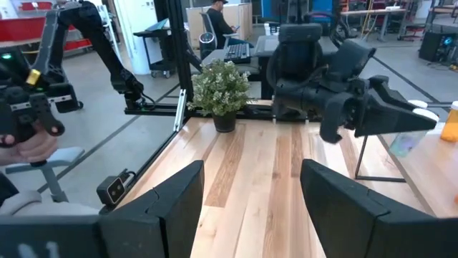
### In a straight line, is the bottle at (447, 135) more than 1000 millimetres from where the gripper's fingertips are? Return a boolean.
False

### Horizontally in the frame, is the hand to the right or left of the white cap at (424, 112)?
left

